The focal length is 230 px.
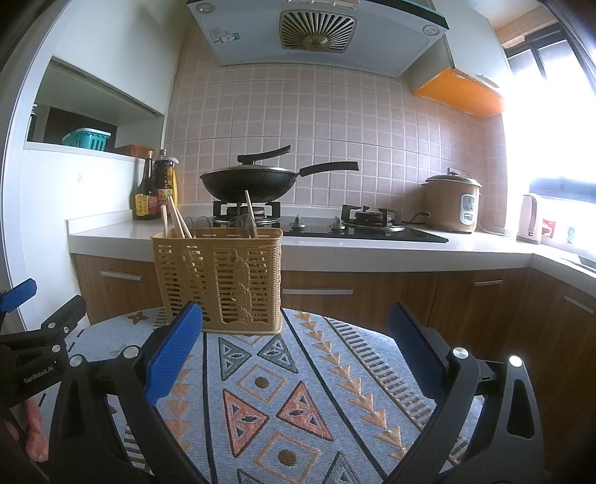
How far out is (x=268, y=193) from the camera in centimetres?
64.3

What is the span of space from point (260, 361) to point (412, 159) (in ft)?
3.566

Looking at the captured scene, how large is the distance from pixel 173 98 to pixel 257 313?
1.138 m

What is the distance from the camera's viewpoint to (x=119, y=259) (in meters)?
0.421

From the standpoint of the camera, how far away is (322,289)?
447mm

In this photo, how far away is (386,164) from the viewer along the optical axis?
968 millimetres

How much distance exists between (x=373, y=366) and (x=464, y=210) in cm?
81.8

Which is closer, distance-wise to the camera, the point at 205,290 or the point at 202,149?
the point at 205,290

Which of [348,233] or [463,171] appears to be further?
[463,171]

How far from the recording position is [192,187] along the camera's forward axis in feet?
3.143

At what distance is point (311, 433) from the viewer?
0.510ft

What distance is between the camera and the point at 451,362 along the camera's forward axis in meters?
0.060

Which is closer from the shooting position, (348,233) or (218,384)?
(218,384)

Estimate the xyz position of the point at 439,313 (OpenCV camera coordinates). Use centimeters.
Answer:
(36.4, 18.1, 48.6)

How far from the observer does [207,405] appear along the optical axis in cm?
17.8

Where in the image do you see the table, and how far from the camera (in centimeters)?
(298, 391), 21.1 centimeters

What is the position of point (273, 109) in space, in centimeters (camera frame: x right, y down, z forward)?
(-10.5, -59.7, 90.3)

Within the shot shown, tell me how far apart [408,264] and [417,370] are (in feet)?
1.329
